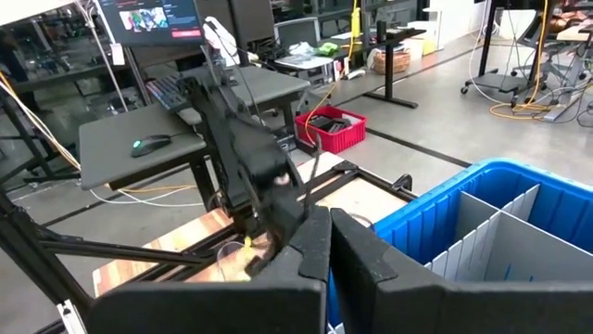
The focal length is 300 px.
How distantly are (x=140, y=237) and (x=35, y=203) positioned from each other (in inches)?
53.41

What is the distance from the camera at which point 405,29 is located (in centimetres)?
273.2

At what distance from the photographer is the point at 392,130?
2.815 meters

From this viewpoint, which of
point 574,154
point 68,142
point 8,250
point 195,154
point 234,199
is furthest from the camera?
point 68,142

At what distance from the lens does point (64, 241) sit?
497mm

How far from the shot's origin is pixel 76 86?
10.873 feet

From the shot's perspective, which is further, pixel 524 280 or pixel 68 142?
pixel 68 142

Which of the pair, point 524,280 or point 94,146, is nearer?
point 524,280

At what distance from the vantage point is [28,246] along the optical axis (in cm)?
46.4

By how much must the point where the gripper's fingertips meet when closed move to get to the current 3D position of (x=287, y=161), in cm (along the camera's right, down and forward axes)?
(-3.2, -2.6, 33.3)

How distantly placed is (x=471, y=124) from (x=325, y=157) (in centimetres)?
224.4

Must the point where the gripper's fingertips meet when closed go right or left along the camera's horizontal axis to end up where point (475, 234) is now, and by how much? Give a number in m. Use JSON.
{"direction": "right", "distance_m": 0.235}

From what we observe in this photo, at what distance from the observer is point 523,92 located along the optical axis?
116.19 inches

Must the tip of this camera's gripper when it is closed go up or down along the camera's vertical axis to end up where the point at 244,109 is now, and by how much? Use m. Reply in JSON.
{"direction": "up", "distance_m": 0.111}

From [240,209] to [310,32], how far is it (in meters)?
2.732

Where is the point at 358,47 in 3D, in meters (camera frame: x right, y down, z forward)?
(0.479, -1.027, 2.580)

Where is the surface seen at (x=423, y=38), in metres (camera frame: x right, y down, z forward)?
(1.902, -2.013, 4.673)

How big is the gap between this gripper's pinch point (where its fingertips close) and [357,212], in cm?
69.0

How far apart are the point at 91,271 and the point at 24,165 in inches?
64.62

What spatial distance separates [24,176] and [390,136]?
3397 millimetres

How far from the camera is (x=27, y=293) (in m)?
1.690

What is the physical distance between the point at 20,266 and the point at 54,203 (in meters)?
2.620

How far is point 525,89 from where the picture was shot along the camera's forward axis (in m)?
2.925

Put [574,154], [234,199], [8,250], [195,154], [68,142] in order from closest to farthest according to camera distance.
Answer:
[8,250] < [234,199] < [195,154] < [574,154] < [68,142]

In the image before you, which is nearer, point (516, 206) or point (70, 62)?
point (516, 206)

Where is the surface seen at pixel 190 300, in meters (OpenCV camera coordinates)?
(-0.013, 0.016, 0.035)

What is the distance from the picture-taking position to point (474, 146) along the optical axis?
2.399 m
